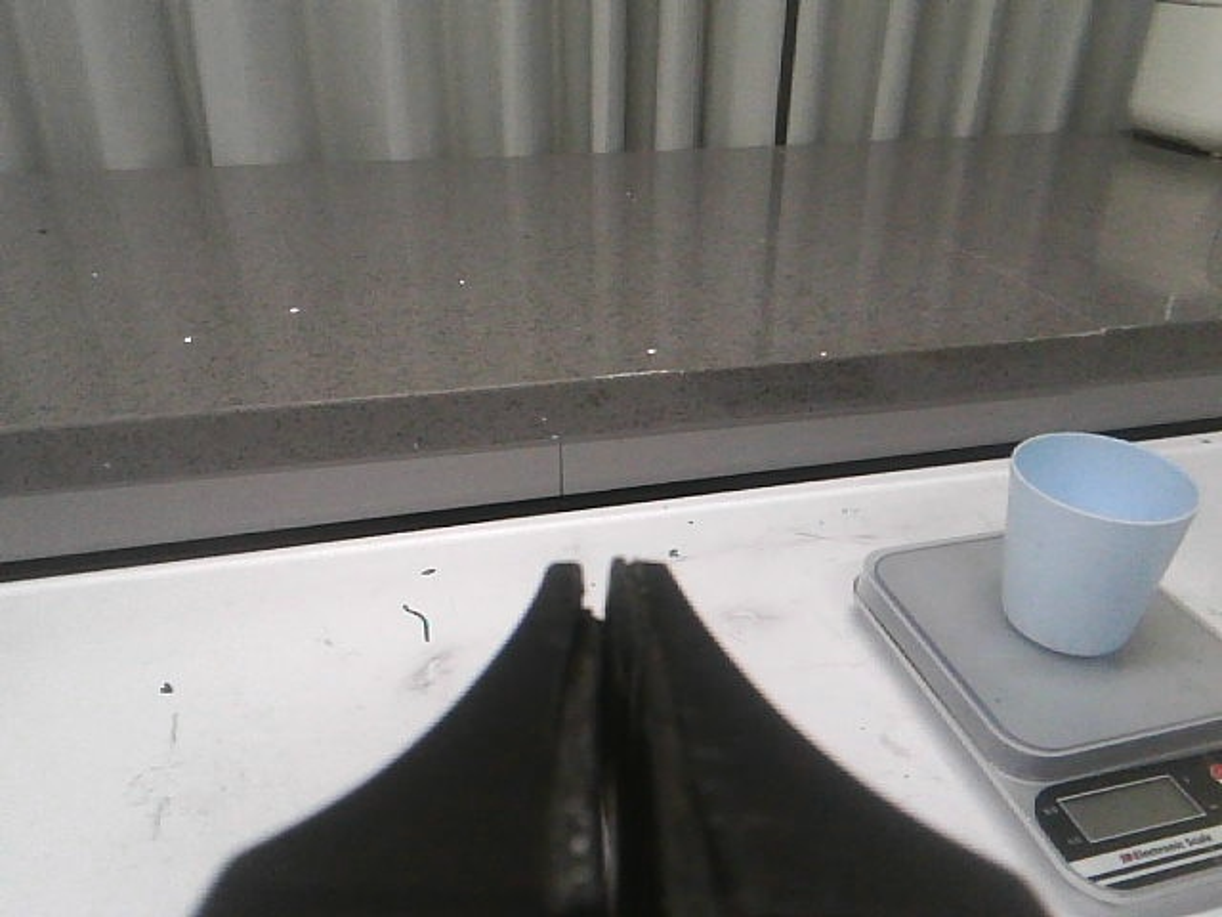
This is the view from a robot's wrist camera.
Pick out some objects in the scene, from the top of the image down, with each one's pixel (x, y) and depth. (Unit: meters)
light blue cup: [1095, 524]; 0.390 m
gray digital scale: [1114, 763]; 0.394 m

